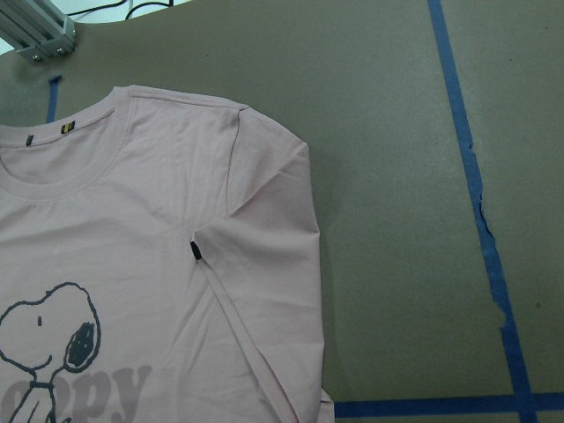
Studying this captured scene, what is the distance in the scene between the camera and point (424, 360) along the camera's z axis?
0.273 metres

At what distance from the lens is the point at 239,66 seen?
39.2cm

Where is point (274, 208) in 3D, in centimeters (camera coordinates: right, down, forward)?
(-0.7, -0.1, 32.5)

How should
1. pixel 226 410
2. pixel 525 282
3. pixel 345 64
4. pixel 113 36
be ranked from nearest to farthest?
pixel 525 282 < pixel 226 410 < pixel 345 64 < pixel 113 36

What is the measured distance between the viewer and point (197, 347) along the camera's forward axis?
316 millimetres

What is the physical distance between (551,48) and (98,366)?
44.1 cm

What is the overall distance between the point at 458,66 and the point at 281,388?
285mm

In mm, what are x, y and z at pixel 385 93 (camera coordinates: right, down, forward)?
(86, -97, 341)

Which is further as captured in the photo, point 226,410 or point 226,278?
point 226,278

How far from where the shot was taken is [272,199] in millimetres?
327

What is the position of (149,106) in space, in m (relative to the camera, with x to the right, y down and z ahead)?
(-0.133, -0.104, 0.406)

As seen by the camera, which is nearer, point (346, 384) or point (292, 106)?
point (346, 384)

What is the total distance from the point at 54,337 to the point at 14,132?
239 millimetres

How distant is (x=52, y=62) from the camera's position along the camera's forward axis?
463 millimetres

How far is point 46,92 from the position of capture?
454mm

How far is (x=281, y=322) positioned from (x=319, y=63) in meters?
0.229

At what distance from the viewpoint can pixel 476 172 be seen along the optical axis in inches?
11.86

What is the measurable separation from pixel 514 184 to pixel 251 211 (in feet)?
0.642

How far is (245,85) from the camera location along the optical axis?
0.383m

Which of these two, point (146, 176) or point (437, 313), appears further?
point (146, 176)

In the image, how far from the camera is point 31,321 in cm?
36.6

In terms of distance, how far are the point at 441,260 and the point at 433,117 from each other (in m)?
0.114

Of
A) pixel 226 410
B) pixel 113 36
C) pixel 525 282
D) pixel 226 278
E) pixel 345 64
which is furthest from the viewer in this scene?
pixel 113 36
